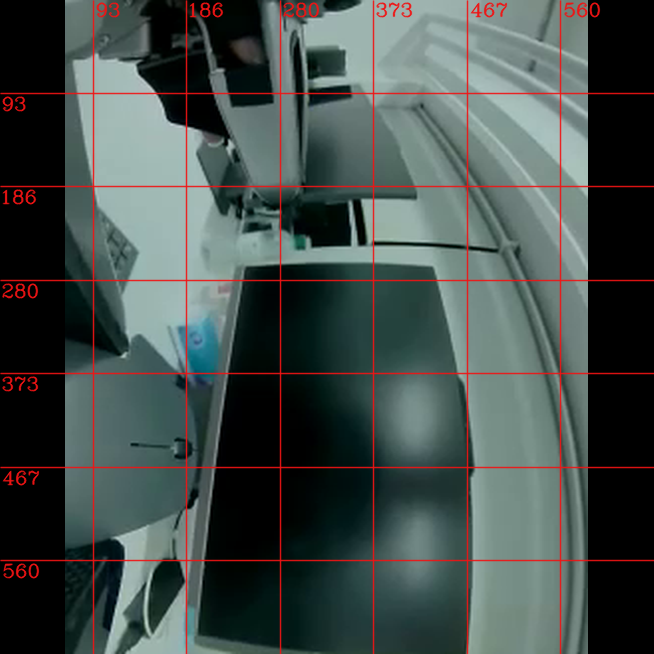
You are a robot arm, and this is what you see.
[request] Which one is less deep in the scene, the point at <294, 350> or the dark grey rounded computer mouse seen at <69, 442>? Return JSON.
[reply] {"result": "dark grey rounded computer mouse seen at <69, 442>"}
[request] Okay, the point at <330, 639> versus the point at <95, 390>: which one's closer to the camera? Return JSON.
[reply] {"result": "point at <95, 390>"}
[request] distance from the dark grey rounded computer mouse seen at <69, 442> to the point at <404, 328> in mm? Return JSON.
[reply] {"result_mm": 409}
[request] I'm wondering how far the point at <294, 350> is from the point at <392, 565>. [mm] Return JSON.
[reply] {"result_mm": 286}
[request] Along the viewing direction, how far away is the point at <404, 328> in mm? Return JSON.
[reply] {"result_mm": 426}
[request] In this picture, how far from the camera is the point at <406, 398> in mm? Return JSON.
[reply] {"result_mm": 361}
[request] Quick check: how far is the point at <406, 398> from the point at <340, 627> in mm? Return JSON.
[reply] {"result_mm": 271}
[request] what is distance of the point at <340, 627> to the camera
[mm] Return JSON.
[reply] {"result_mm": 199}
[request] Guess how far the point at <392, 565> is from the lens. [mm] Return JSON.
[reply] {"result_mm": 242}
